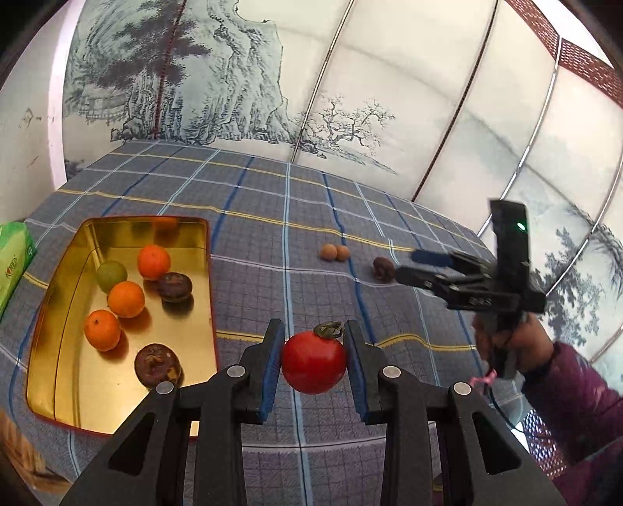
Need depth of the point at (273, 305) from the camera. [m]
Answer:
0.270 m
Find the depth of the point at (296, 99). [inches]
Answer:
24.8 in
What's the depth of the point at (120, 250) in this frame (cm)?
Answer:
23.9 cm
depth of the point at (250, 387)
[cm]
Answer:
7.2 cm
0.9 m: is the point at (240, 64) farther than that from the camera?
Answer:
no
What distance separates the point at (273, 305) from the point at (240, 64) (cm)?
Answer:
70.9 cm
